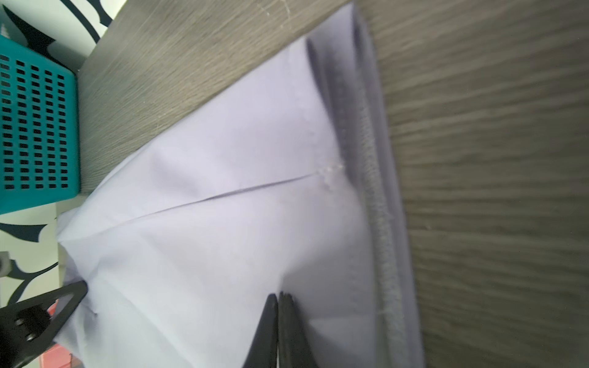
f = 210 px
Quick check: how far is the surface at (207,200) from the surface at (224,173)?
Answer:
Approximately 19 millimeters.
What's the distance to the surface at (253,192) from the camera position?
Answer:
It's 97 millimeters away.
camera-to-surface at (224,173) minus camera-to-surface at (450,101)?
Answer:
Estimated 39 millimeters.
